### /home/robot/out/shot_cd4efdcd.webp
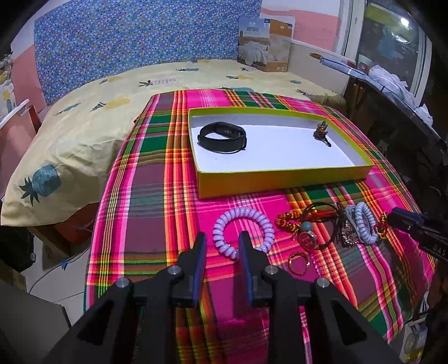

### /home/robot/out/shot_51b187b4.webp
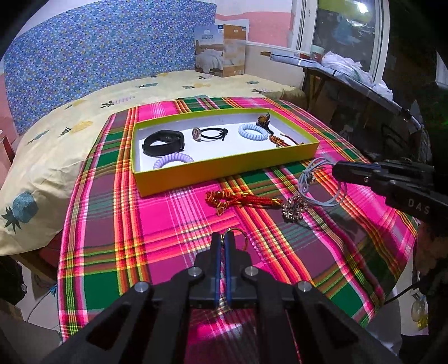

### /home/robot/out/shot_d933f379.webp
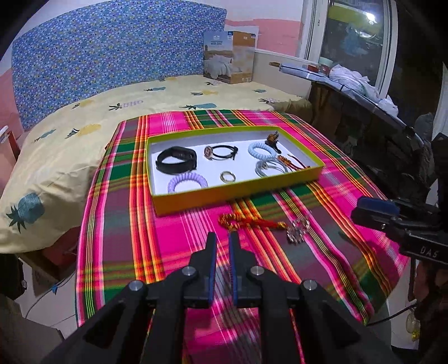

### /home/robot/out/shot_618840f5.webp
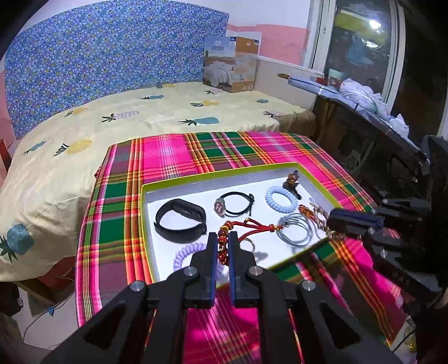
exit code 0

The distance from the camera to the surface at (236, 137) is 42.4 centimeters.
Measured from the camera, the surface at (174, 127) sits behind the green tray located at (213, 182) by 33.3 centimeters.
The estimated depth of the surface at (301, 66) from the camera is 101.0 centimeters.
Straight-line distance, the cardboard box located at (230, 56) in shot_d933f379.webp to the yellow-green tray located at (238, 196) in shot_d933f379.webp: 144.5 centimeters.
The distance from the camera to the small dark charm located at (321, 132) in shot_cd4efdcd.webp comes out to 26.4 centimeters.
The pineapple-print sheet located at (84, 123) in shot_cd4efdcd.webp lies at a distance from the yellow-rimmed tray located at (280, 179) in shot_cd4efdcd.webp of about 60.4 centimeters.
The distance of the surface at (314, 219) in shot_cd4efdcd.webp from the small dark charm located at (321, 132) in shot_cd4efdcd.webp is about 19.3 centimeters.
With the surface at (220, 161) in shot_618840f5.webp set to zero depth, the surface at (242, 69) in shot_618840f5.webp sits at 83.5 centimeters.
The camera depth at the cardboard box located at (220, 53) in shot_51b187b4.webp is 109.7 centimeters.
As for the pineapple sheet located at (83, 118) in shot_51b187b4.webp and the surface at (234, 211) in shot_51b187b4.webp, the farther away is the pineapple sheet located at (83, 118) in shot_51b187b4.webp.
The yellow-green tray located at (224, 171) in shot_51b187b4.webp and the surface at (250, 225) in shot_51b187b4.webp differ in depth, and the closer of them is the surface at (250, 225) in shot_51b187b4.webp.
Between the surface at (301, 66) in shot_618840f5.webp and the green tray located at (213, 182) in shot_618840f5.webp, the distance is 141.9 centimeters.
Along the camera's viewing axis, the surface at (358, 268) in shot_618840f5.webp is 18.3 centimeters out.
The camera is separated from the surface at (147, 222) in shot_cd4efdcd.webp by 14.6 centimeters.
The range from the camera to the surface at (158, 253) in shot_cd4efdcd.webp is 12.8 centimeters.
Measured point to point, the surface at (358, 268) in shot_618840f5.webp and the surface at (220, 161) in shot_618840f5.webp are 31.8 centimeters apart.
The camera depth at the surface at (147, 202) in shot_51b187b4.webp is 17.7 centimeters.
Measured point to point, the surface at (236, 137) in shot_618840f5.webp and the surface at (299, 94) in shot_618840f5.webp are 113.6 centimeters apart.
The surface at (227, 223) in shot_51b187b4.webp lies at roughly 16.8 centimeters from the camera.
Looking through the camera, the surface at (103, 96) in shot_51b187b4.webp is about 82.0 centimeters away.
